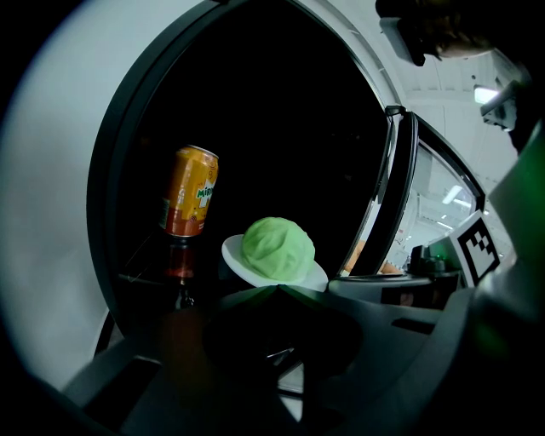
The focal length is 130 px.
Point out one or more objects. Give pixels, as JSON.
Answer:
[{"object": "cabbage", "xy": [278, 249]}]

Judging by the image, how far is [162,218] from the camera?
0.390 ft

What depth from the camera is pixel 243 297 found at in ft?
0.248
